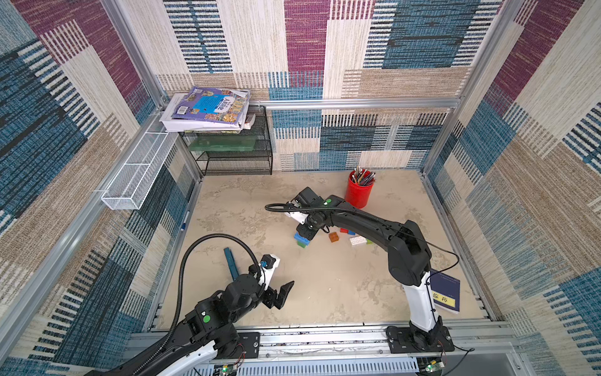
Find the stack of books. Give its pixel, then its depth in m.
(201, 110), 0.808 m
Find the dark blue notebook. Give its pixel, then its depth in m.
(445, 290), 0.847 m
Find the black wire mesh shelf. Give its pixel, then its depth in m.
(246, 150), 0.961 m
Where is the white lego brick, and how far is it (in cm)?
(357, 240), 96.2 cm
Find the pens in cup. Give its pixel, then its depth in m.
(363, 177), 1.038 m
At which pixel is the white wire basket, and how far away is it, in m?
(130, 187), 0.720 m
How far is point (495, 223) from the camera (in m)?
0.83
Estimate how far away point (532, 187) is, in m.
0.69
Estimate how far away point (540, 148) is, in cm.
66.1
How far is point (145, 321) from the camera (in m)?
0.85
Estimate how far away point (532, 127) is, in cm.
68.2
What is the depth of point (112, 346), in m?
0.70
